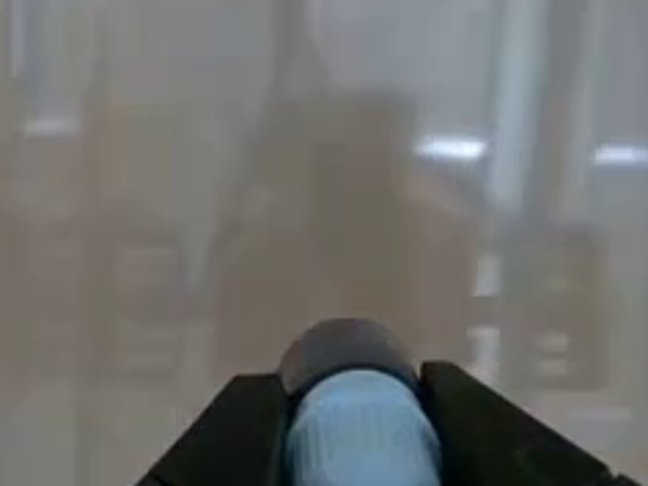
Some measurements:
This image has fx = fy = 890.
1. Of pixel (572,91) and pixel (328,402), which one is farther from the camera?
Pixel (572,91)
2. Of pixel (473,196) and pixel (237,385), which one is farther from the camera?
Pixel (473,196)
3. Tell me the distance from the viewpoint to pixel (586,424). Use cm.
17.3 cm
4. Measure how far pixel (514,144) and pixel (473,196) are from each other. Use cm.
1.2 cm
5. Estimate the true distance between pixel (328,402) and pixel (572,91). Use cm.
9.8 cm
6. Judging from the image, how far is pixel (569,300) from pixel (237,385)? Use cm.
9.0 cm
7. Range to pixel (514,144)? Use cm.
16.4 cm
